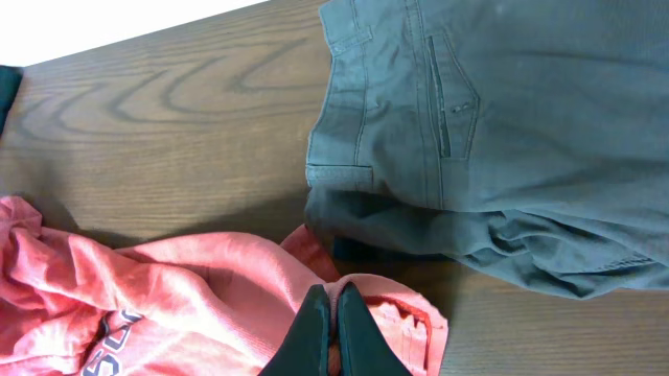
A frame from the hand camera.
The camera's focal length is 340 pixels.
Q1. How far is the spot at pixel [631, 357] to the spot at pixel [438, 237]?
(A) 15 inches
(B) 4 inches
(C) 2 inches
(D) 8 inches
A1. D

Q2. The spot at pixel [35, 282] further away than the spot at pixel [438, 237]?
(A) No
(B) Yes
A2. B

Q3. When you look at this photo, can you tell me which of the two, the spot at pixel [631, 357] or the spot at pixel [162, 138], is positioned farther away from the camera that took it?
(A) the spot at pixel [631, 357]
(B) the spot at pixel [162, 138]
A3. B

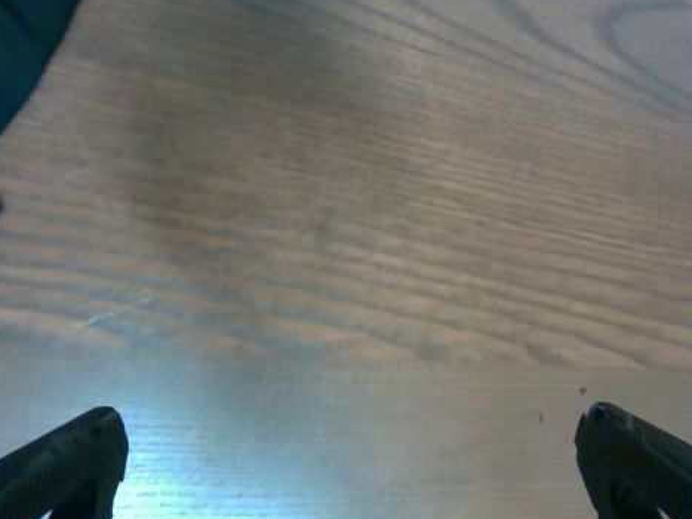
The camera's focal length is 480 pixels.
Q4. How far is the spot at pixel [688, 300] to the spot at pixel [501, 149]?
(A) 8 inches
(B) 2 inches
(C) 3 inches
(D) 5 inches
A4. A

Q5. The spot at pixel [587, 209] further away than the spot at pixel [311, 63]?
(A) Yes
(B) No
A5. A

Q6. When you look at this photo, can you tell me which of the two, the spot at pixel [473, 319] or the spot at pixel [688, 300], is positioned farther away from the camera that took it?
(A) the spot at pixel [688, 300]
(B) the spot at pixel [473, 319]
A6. A

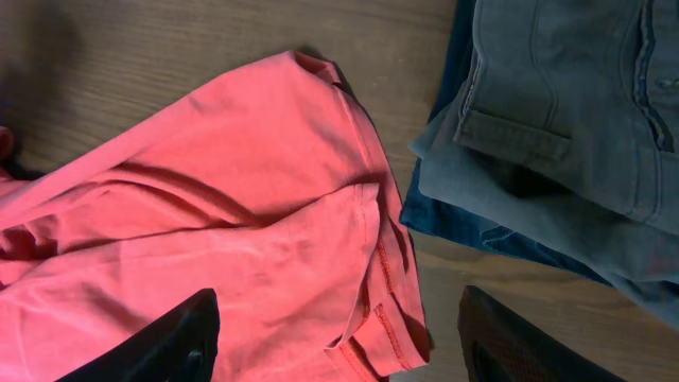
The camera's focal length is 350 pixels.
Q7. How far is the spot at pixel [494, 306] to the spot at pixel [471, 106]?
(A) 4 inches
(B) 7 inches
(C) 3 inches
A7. A

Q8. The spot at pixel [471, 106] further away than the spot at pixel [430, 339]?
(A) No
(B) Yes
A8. A

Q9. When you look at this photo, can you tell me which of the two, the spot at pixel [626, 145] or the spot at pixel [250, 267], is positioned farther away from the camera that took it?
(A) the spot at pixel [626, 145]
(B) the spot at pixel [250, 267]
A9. B

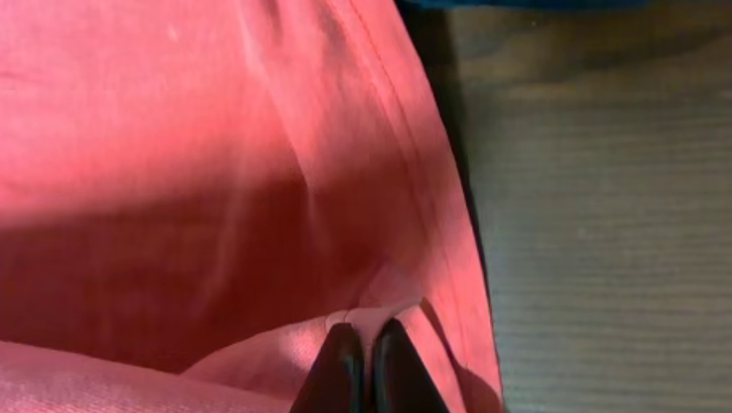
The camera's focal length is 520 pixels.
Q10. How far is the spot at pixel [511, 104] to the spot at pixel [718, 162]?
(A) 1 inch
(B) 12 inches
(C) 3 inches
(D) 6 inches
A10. C

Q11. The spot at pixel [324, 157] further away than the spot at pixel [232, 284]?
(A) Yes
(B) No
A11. B

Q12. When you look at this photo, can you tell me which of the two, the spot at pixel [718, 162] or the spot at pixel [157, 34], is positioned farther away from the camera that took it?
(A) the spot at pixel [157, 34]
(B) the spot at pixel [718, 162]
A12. A

